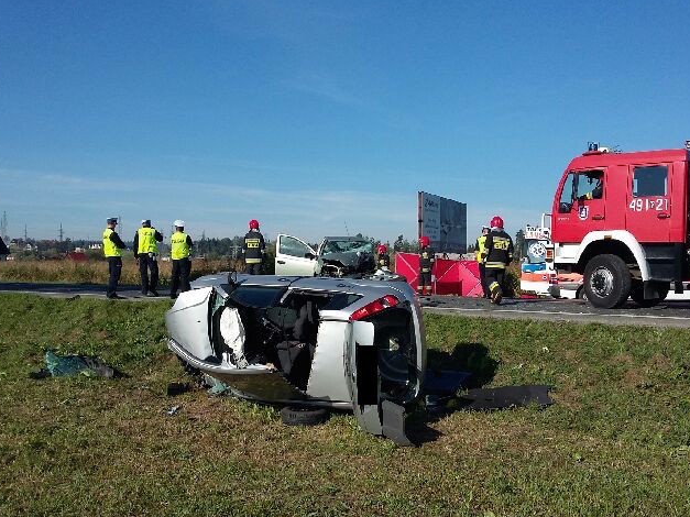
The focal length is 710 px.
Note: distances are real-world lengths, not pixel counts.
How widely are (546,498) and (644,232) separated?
28.3 ft

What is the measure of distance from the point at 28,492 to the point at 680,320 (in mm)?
9632

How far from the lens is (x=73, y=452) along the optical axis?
603 cm

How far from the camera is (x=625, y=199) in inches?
494

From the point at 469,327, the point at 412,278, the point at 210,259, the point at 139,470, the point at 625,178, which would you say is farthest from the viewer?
the point at 210,259

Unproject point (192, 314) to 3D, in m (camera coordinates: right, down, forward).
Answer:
(-1.74, 0.63, 8.03)

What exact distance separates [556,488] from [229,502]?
233 cm

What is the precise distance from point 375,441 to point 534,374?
10.4ft

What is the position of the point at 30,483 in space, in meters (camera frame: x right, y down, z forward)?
(-2.34, 1.67, 5.22)

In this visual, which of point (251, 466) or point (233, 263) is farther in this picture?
point (233, 263)

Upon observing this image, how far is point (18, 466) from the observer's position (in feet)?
18.3

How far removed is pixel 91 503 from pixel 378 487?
6.62 feet

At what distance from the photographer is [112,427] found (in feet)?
22.7

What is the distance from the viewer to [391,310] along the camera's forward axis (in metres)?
7.29

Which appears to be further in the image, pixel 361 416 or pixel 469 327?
pixel 469 327

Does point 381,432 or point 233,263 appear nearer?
point 381,432

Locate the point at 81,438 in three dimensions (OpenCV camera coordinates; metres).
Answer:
(-2.40, 1.64, 6.42)

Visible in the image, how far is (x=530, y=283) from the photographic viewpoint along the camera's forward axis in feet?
62.5

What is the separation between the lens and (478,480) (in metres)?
5.36

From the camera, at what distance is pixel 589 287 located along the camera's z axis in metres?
13.0

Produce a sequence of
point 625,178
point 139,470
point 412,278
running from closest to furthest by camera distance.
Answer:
point 139,470 → point 625,178 → point 412,278

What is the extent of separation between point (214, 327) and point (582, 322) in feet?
18.4

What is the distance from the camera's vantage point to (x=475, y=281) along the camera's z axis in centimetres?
1960
